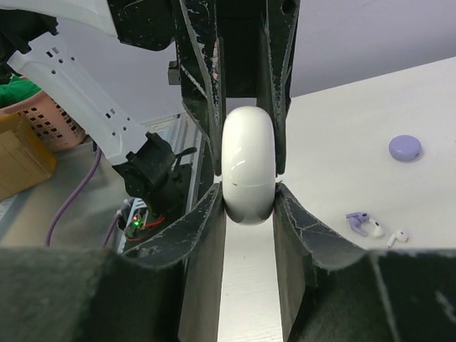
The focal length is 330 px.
The estimate for the length of the case near <249, 164> is 4.7 centimeters.
The case near <249, 164> is roughly 2.0 centimeters across.
The real-world distance between the lilac round disc near <405, 148> and the case near <249, 164> is approximately 48.2 centimeters.
Along the camera's viewing axis, the lilac earbud near <358, 220> is 46.9 centimeters out.
